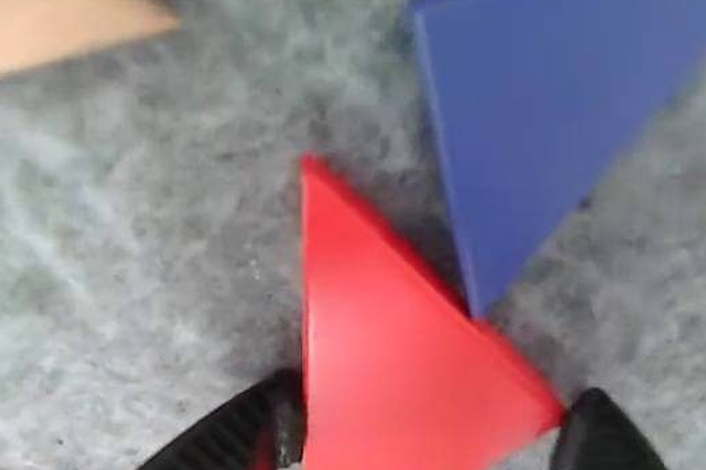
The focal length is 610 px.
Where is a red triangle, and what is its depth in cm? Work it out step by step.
Location: (422, 396)
Endpoints: (305, 358), (521, 357)
Size in the image = √((521 - 305)² + (358 - 357)²) = 216 px
True size ≈ 3.8 cm
Distance from the camera = focal length × true size / size in the image = 610 × 3.8 / 216 = 10.7 cm
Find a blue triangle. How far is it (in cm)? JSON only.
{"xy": [548, 64], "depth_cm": 7.6}
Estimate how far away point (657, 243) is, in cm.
10.0
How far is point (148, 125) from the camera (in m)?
0.09
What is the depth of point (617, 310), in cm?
10.8
